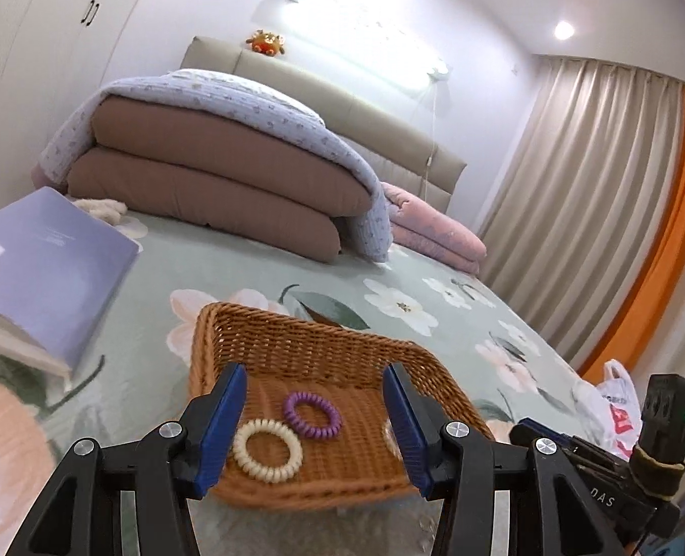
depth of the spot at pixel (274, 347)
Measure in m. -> 0.300 meters
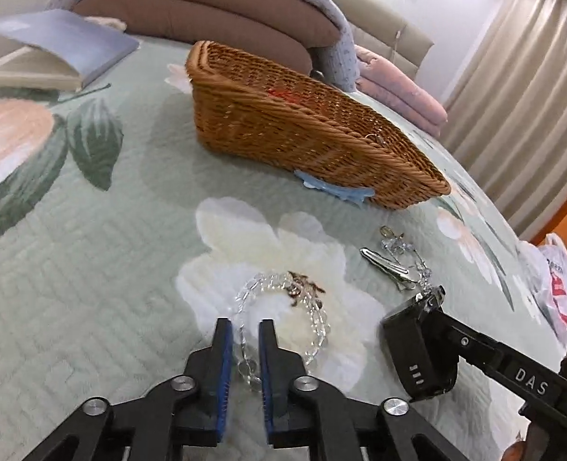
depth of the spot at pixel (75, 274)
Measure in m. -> 0.106 meters
